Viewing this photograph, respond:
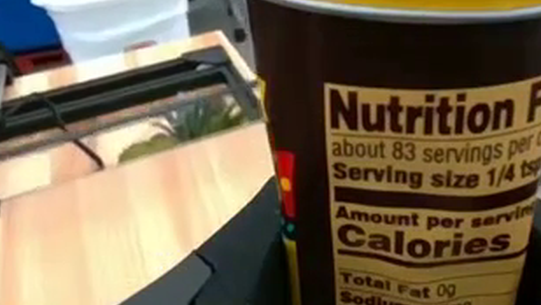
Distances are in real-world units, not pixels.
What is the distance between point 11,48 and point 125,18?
53.0cm

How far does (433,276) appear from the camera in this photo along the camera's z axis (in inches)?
2.92

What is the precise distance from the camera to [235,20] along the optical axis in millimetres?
2878

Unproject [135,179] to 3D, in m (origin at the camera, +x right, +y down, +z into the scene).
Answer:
(-0.085, 0.017, 0.383)

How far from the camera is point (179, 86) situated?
0.783 metres

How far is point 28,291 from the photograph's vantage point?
1.037ft

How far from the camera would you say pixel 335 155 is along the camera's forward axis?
0.069 m

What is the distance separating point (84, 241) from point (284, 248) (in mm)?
281

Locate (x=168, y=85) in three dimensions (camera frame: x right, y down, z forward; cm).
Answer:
(-13.2, -9.1, 78.0)

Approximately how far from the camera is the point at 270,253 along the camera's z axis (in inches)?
3.07

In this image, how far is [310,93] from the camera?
6.7cm

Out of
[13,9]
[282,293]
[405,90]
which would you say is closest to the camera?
[405,90]

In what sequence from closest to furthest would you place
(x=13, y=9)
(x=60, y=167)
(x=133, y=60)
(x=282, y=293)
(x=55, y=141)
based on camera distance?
(x=282, y=293) → (x=60, y=167) → (x=55, y=141) → (x=133, y=60) → (x=13, y=9)

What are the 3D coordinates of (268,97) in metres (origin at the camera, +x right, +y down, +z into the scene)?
(0.000, -0.007, 0.073)

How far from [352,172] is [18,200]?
1.169ft

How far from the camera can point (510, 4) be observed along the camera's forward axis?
0.054 m

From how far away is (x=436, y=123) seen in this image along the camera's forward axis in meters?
0.063

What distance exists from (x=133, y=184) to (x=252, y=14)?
0.325m

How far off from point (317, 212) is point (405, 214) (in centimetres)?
1.2

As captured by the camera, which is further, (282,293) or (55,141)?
(55,141)

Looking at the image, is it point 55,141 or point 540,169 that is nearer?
point 540,169

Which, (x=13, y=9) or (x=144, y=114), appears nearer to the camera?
(x=144, y=114)

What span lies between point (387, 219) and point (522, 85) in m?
0.024
